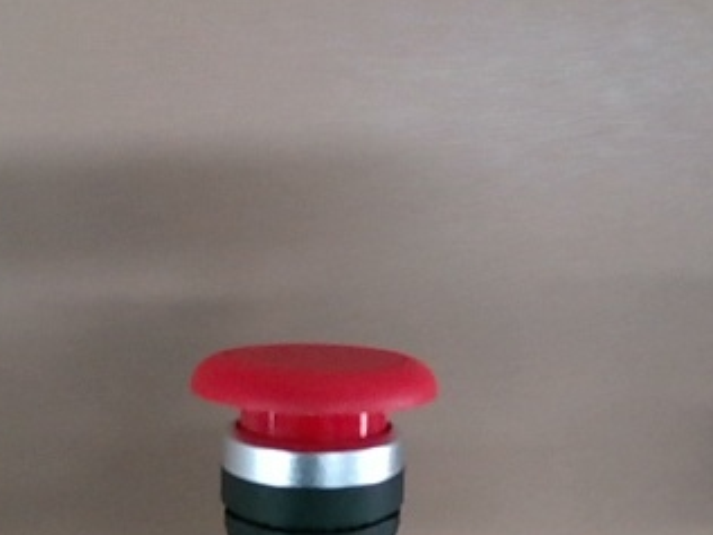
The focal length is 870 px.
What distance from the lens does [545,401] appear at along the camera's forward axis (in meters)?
0.266

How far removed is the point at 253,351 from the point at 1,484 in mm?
157

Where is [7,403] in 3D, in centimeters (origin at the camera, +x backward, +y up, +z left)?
(-26.6, -4.2, 10.7)

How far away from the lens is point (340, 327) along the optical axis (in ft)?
0.862

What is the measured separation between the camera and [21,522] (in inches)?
10.67

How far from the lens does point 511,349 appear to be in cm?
26.4

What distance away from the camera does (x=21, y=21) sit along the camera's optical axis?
9.86 inches

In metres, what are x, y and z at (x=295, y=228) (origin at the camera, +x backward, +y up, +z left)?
(-0.259, 0.011, 0.018)

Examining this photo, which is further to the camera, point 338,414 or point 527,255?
point 527,255

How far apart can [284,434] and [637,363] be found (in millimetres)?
162

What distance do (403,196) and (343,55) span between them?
0.143 feet

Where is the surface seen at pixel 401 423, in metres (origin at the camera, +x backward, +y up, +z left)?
(-0.267, -0.049, -0.014)

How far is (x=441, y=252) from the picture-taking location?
0.260 metres

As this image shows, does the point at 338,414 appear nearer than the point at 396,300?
Yes

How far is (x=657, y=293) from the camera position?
262 millimetres

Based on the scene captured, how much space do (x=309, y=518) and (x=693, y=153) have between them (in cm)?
17.9

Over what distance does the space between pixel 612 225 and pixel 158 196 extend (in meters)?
0.134

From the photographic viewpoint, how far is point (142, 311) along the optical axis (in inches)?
10.31

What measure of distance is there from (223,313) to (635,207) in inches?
4.97

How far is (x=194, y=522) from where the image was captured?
0.271 metres

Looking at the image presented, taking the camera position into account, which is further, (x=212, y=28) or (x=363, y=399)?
(x=212, y=28)
